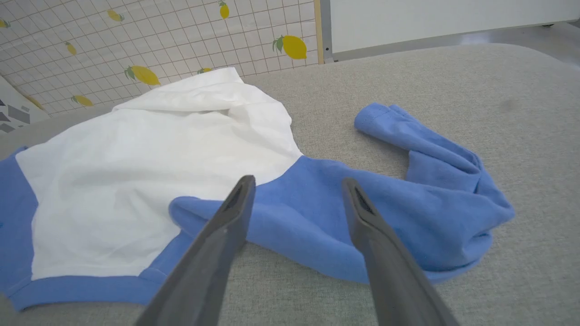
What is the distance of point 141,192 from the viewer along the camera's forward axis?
20.6 cm

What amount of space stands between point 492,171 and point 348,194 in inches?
6.72

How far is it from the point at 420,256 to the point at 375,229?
0.263 ft

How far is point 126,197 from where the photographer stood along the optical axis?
213 millimetres

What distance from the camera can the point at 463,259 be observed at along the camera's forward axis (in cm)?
12.1

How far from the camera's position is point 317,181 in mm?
191

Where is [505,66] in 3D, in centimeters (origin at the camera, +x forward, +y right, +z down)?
(28.7, 29.1, -12.7)

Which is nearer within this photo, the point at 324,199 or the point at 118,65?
the point at 324,199

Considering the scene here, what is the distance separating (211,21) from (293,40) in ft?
0.928

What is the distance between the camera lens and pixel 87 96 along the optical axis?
3.077 ft

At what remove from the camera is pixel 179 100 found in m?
0.277

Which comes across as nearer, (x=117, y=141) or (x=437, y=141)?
(x=437, y=141)

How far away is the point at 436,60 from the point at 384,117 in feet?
0.637

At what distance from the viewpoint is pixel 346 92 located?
28.7cm

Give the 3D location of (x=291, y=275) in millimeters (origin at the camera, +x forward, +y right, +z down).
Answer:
(153, 2, 78)

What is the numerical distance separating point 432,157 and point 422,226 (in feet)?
0.222

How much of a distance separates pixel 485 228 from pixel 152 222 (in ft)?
0.788

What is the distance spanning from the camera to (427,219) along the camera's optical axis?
5.05 inches

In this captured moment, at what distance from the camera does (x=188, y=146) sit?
248 millimetres

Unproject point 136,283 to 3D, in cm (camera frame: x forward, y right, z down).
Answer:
(16.4, -11.4, 9.2)

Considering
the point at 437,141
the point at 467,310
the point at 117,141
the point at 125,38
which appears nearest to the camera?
the point at 467,310

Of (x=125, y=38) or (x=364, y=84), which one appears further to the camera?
(x=125, y=38)

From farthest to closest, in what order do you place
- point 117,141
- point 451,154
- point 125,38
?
1. point 125,38
2. point 117,141
3. point 451,154
